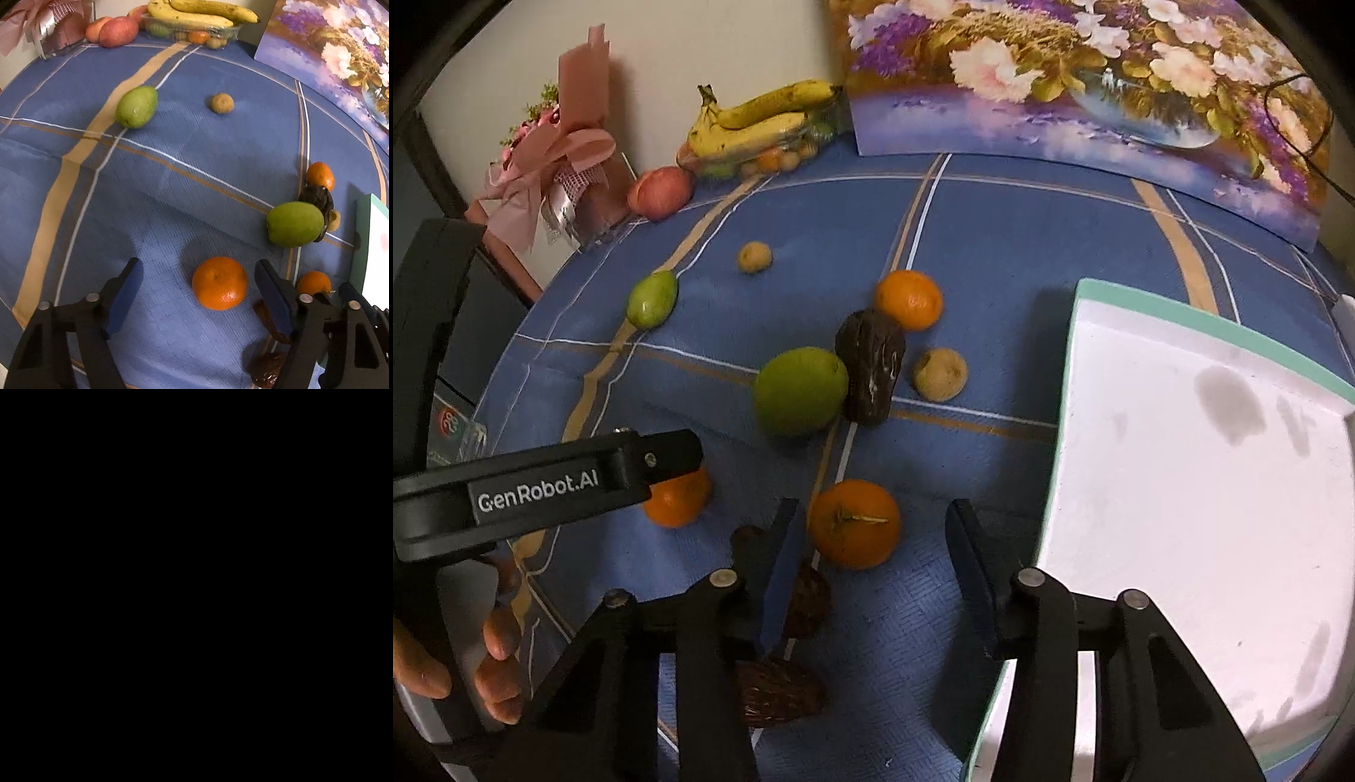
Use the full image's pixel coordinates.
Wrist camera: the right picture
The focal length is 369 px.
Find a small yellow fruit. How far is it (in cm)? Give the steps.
Location: (937, 375)
Endpoints: (919, 395), (960, 354)
Apparent size = sqrt((960 - 919)^2 + (395 - 354)^2) = 58 px
True size ≈ 2.8 cm
Depth = focal length * true size / apparent size = 369 * 2.8 / 58 = 17.8 cm
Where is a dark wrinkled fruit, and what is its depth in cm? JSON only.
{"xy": [872, 368], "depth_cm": 16.4}
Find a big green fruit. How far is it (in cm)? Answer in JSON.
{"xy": [800, 392], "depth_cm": 15.7}
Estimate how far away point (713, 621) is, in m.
0.06
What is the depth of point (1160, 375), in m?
0.15
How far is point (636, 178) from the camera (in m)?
0.39
